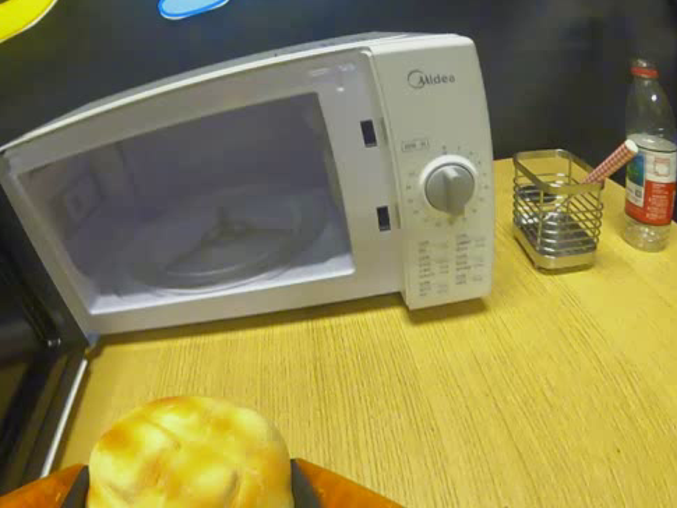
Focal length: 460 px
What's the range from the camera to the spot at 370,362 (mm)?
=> 342 millimeters
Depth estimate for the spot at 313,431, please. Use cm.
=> 28.7 centimeters
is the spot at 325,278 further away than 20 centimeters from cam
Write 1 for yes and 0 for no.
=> 1
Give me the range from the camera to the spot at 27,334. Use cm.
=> 29.4 centimeters
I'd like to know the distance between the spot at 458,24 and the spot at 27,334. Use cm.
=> 71.0 centimeters
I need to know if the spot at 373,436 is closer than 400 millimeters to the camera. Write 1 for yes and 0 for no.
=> 1
